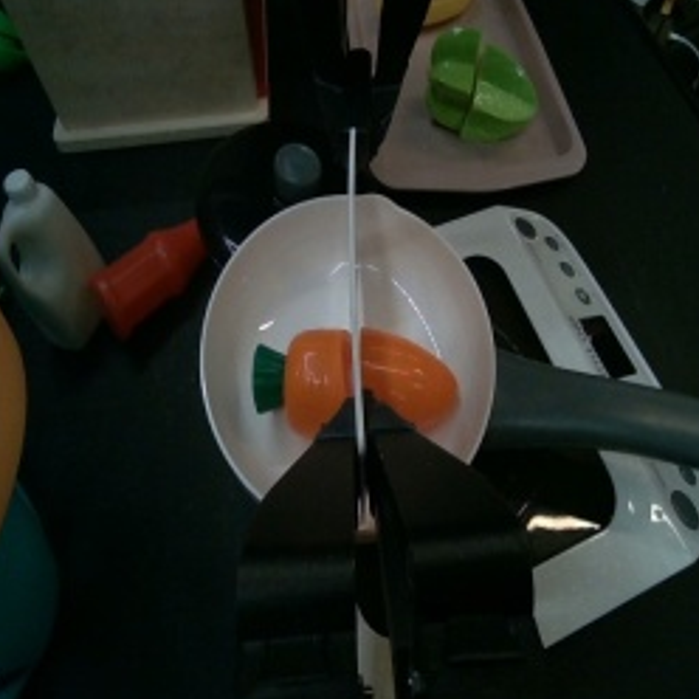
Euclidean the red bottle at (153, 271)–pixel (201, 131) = 100 mm
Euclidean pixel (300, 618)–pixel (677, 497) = 182 mm
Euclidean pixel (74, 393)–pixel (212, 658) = 115 mm
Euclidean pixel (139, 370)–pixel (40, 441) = 48 mm
